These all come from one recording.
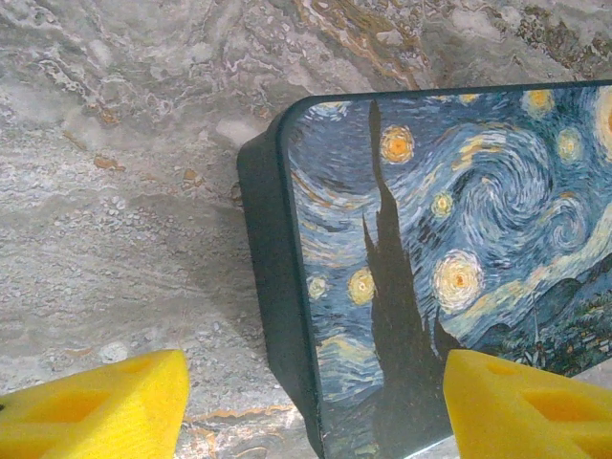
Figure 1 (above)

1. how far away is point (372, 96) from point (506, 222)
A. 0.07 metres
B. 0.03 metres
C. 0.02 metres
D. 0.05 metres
A
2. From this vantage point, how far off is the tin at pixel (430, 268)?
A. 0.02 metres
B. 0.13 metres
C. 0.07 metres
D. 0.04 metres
B
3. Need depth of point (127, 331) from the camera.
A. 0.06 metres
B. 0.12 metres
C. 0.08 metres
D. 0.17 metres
D
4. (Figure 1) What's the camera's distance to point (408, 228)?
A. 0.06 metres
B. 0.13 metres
B
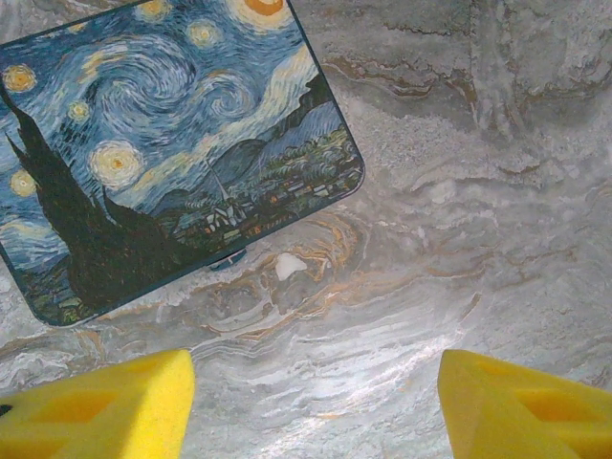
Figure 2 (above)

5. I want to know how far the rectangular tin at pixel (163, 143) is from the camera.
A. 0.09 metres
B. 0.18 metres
B
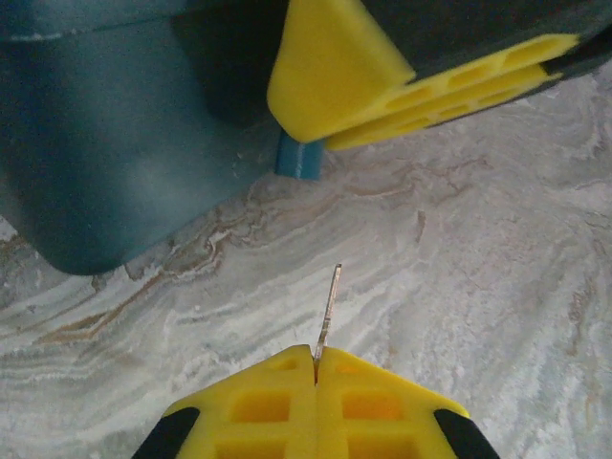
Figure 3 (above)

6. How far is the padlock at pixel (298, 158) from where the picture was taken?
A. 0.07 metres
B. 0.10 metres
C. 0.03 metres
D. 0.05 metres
B
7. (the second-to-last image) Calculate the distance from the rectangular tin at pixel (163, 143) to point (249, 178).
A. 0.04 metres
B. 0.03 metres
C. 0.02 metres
A
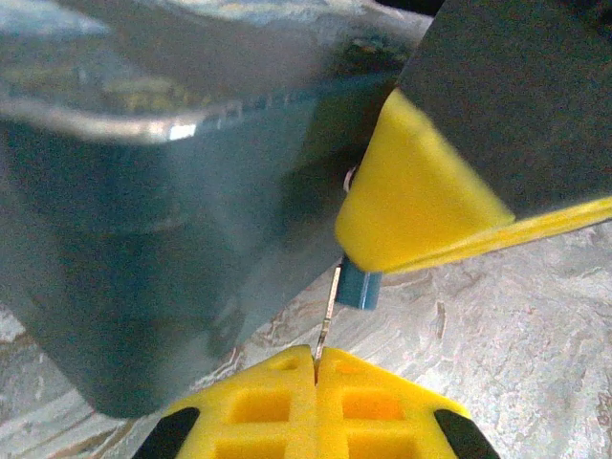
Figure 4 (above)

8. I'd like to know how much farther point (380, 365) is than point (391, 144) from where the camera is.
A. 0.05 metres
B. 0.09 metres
B
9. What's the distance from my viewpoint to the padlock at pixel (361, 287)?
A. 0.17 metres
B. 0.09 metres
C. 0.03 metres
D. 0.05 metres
B
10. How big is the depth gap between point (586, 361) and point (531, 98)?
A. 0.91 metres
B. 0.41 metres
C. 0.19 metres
C
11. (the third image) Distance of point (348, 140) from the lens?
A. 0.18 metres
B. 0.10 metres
B
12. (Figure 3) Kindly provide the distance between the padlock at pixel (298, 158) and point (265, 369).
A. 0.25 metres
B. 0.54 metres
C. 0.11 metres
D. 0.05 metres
D
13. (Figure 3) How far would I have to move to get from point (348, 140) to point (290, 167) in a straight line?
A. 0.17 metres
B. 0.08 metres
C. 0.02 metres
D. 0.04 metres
C
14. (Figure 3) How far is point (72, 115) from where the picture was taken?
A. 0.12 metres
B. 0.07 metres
B
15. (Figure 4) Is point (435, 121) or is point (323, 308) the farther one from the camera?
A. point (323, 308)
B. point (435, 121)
A
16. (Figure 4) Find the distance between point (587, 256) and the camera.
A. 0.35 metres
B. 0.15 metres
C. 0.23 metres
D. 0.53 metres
A
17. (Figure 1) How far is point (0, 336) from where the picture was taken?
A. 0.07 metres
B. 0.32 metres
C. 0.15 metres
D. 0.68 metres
C
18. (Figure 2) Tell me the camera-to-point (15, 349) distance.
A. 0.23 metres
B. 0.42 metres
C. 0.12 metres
A
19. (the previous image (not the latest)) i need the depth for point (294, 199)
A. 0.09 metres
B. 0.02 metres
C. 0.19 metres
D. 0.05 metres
C
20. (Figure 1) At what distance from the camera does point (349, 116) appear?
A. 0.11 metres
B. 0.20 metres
A
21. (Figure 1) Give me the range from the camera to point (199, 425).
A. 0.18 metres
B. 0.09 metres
A
